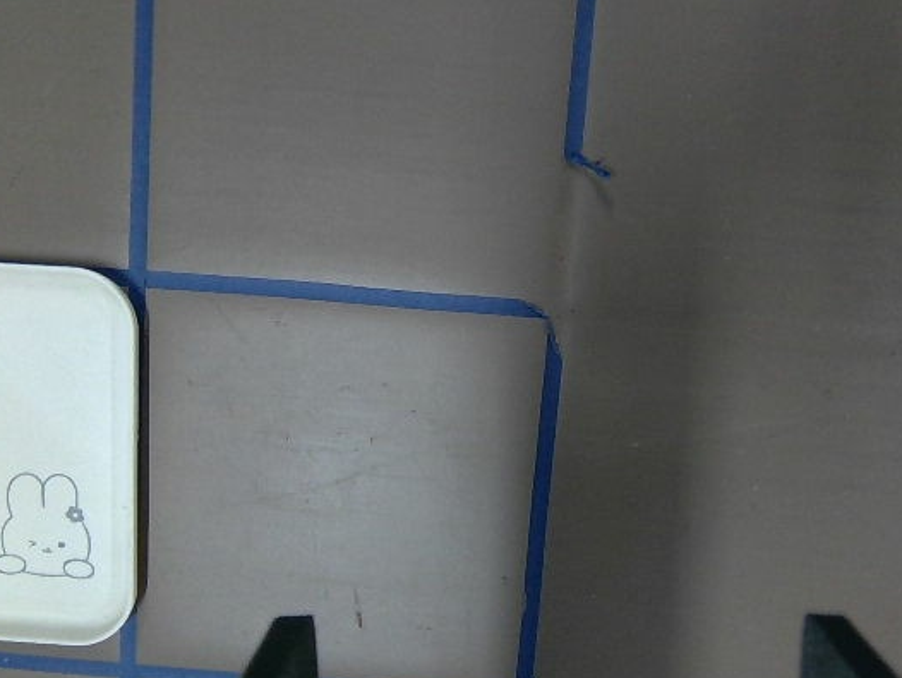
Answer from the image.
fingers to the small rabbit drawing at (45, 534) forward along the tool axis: 11.8in
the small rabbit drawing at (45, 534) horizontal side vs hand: Left
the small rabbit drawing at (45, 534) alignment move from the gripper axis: Left: 11.3in, down: 3.5in
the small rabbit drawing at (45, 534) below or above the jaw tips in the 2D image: Above
